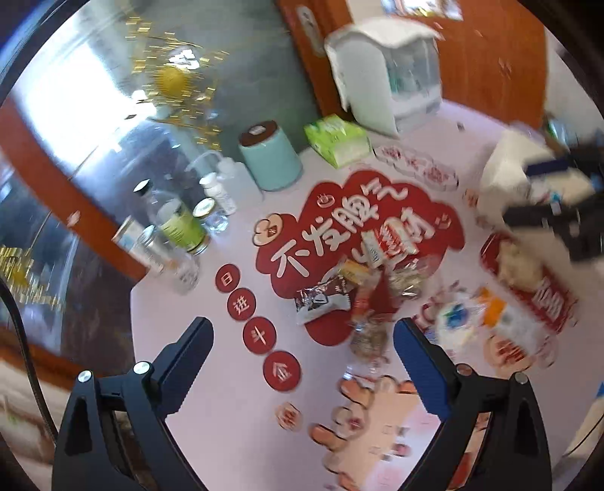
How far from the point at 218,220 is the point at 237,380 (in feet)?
1.091

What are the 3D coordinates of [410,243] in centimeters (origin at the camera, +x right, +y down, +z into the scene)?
(17.1, -1.9, 33.4)

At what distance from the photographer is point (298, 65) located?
438 millimetres

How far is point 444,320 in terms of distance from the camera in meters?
0.227

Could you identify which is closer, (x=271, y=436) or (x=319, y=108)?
(x=271, y=436)

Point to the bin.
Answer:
(506, 177)

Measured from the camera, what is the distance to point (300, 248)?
40.2 centimetres

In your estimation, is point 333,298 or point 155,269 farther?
point 155,269

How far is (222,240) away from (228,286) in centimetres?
12.0

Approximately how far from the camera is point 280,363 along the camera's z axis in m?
0.303

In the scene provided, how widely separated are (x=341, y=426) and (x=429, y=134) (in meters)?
0.640

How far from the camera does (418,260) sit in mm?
313

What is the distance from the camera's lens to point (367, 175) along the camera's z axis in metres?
0.447

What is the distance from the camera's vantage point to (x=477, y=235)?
0.301 meters

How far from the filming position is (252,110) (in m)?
0.465

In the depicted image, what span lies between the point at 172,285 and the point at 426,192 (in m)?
0.549

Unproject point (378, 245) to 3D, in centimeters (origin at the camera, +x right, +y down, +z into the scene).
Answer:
(11.8, -1.6, 33.6)
